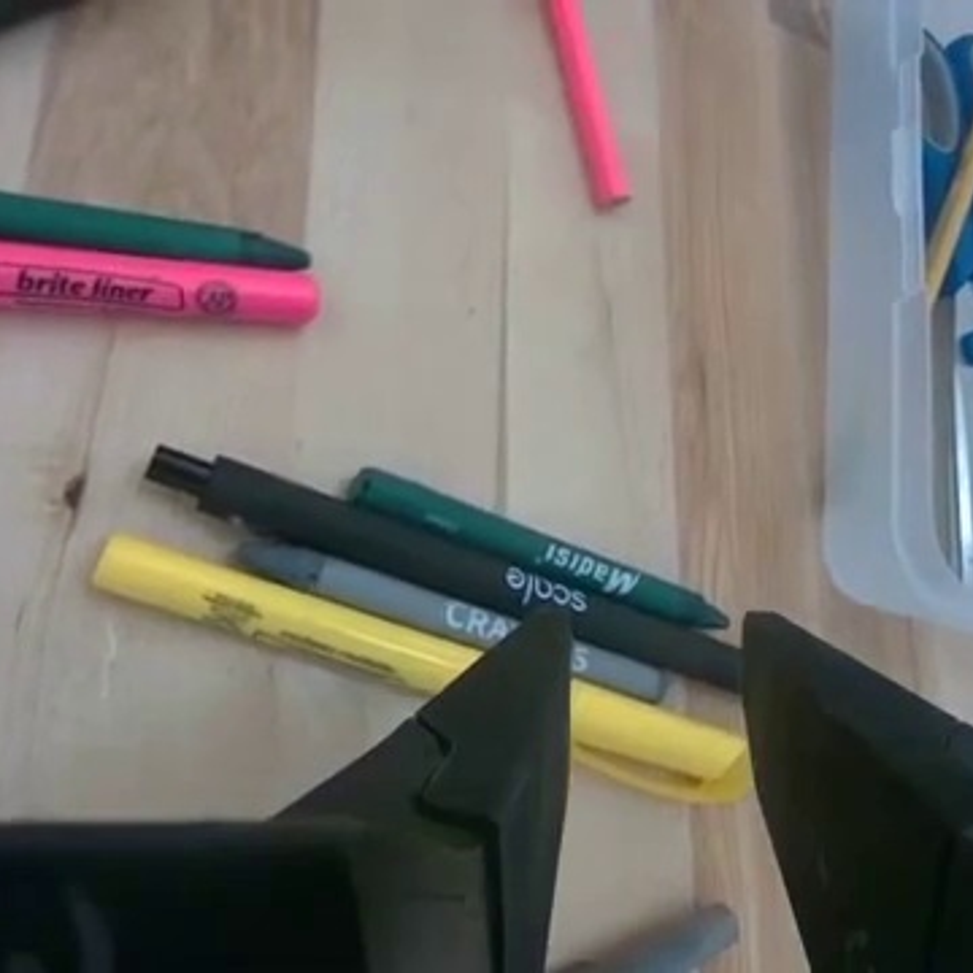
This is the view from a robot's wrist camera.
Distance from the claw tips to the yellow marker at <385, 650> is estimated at 2.5 in.
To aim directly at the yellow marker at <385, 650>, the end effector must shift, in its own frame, down.
